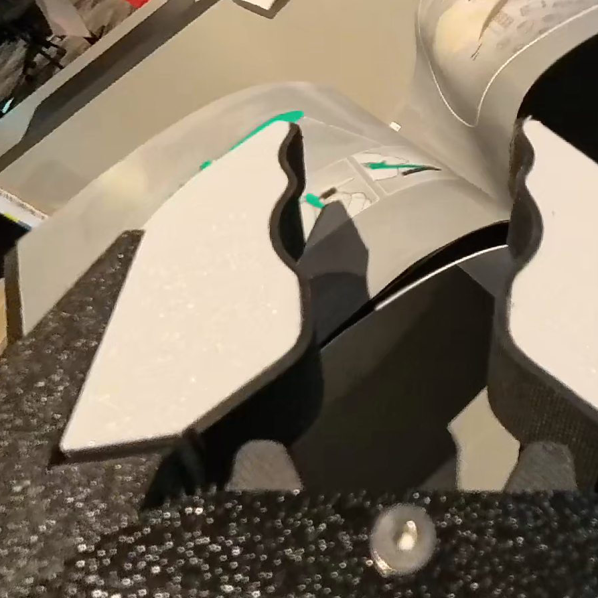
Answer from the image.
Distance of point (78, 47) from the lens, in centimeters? 452.6 cm
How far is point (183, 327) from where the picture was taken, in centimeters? 8.1 cm
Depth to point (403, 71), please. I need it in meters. 0.266 m
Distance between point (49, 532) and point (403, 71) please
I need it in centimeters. 25.8 cm
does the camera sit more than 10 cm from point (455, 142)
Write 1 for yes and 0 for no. 1
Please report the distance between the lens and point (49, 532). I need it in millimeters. 66 mm
